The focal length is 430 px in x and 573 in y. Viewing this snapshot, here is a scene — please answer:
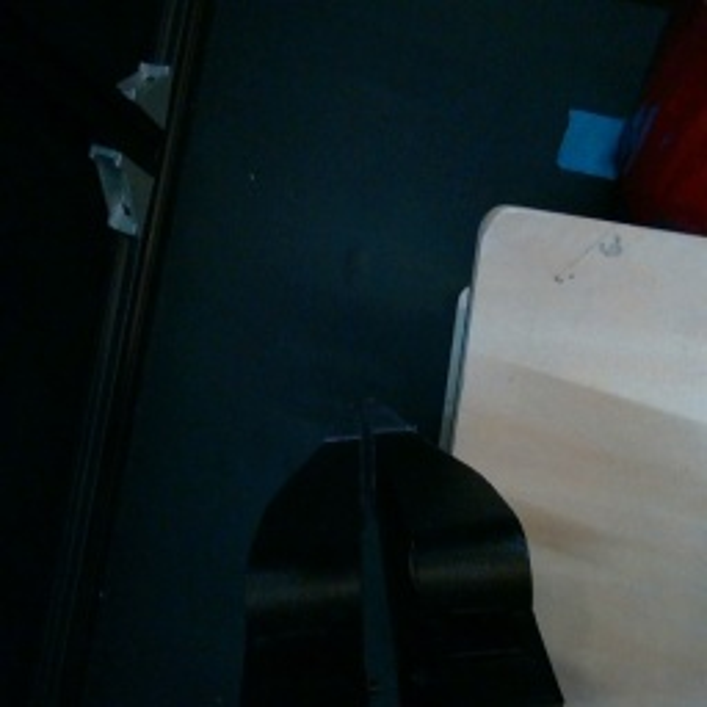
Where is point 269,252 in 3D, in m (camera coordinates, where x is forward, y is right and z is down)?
(0.295, -0.060, -0.055)

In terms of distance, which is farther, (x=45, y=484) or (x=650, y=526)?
(x=45, y=484)

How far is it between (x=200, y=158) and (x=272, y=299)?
0.10 m

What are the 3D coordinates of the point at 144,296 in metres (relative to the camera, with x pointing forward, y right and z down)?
(0.303, -0.149, -0.033)

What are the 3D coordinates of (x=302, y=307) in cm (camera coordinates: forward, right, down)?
(29.0, -3.6, -2.6)

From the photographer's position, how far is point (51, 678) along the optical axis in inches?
11.33

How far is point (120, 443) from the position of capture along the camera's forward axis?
0.987ft

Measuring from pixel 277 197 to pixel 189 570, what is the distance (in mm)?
200

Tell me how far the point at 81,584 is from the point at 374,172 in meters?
0.29

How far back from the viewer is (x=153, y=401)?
0.30 metres

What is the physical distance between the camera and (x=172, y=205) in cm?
30.9

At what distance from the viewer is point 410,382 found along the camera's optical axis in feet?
0.91

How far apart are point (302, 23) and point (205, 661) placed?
0.34 metres

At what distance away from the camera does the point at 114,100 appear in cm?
27.1

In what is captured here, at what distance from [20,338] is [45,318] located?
17 millimetres

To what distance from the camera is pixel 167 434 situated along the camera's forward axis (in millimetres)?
298

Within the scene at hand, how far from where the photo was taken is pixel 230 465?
0.953 ft

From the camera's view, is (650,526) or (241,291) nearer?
(650,526)

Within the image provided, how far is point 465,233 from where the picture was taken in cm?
27.7

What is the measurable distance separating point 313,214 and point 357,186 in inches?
1.29
